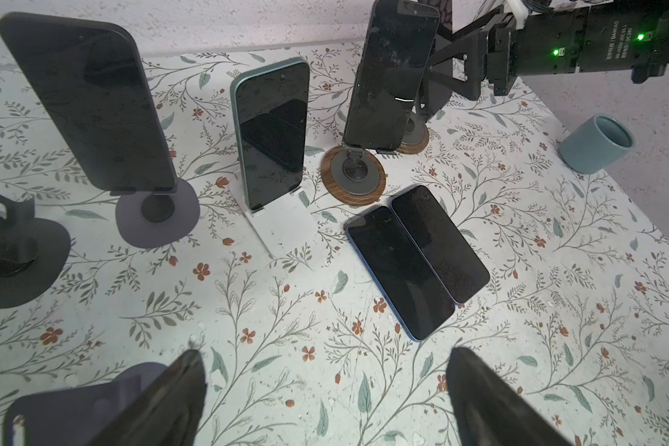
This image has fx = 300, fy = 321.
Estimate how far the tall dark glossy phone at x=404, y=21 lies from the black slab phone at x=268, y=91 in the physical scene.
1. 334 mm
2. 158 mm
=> 2
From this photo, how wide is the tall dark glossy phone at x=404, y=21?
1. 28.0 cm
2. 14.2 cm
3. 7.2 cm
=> 3
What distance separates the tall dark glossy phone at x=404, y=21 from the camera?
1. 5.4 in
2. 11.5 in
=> 2
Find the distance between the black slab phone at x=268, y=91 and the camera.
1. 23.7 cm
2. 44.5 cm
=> 1
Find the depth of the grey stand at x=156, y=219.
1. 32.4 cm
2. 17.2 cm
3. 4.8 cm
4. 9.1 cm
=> 1
